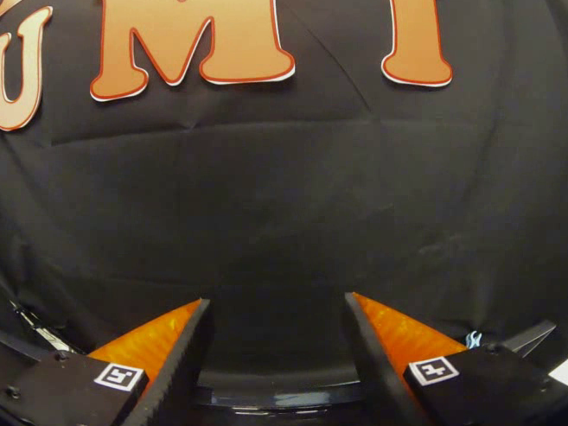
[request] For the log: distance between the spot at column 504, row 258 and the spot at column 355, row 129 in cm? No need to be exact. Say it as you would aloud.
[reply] sixty-six centimetres
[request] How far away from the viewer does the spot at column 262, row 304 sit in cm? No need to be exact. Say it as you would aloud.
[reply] sixty-three centimetres
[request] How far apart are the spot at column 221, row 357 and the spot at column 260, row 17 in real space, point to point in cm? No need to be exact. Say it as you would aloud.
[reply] ninety-four centimetres
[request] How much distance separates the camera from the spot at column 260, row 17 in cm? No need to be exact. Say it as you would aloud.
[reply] thirty-five centimetres
